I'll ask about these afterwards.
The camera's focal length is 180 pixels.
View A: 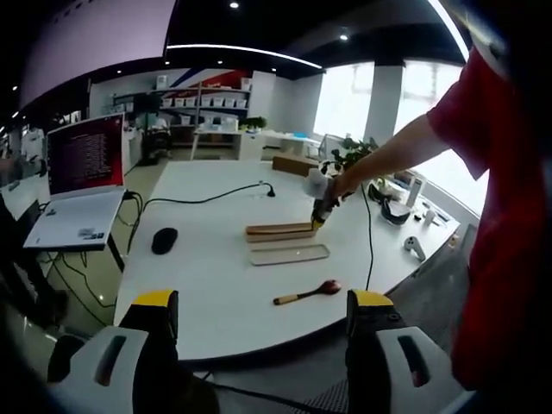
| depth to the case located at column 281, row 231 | 56.9 cm. |
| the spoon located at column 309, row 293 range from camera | 38.4 cm. |
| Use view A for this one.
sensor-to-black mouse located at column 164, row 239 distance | 43.7 cm. |
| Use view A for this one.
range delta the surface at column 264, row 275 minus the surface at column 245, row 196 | -36.7 cm. |
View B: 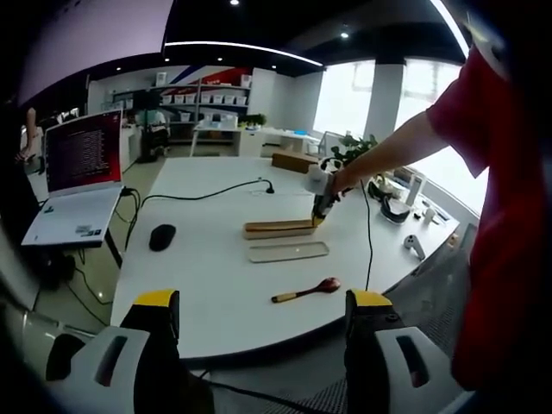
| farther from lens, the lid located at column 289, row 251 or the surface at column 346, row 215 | The surface at column 346, row 215. |
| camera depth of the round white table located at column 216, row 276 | 38.7 cm. |
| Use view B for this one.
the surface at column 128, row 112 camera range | 287.3 cm. |
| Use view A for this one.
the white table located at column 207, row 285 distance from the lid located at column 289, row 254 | 23.9 cm. |
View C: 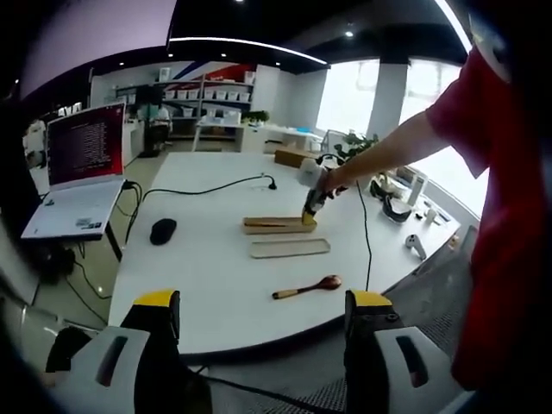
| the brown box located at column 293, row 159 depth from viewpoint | 115.1 cm. |
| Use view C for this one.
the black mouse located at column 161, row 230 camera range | 42.8 cm. |
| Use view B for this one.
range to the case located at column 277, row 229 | 55.7 cm. |
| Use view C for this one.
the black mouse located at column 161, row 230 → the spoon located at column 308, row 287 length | 40.0 cm. |
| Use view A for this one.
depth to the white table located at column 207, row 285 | 36.9 cm. |
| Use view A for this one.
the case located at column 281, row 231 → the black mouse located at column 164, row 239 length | 35.0 cm. |
